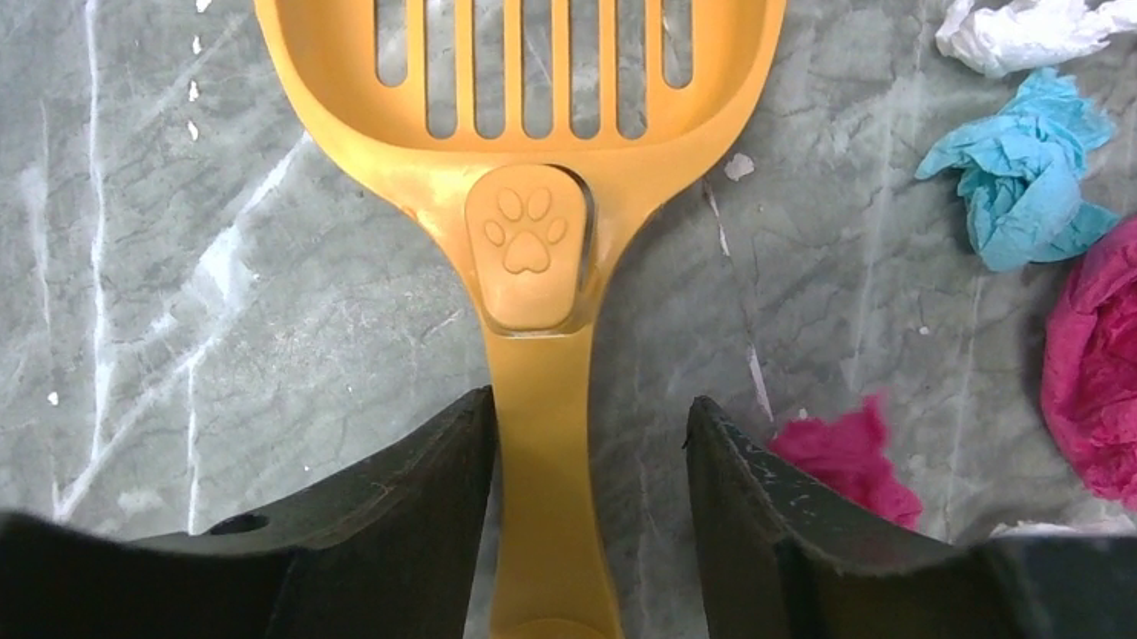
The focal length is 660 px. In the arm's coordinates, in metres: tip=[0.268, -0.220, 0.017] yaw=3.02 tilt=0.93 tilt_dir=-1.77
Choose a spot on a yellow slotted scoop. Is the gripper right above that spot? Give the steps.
Yellow slotted scoop: pixel (495, 193)
Where the gripper would land: (590, 406)
Offset right in the image: about -0.019 m
Offset up in the image: about 0.039 m
Image right, in the arm's axes = (cos(yaw), sin(yaw)) = (cos(3.02), sin(3.02)) = (-0.993, 0.121)
Image up, in the arm's axes = (-sin(yaw), cos(yaw)) = (-0.121, -0.993)
Move = offset right * image right + offset up * image up = -0.019 * (-0.993, 0.121) + 0.039 * (-0.121, -0.993) = (0.014, -0.041) m
Goal = tip + move = (0.268, -0.220) + (0.014, -0.041) = (0.282, -0.261) m
Distance to move = sqrt(0.014^2 + (-0.041)^2) = 0.043 m
Lined up (within 0.02 m)? 0.043 >= 0.02, so no
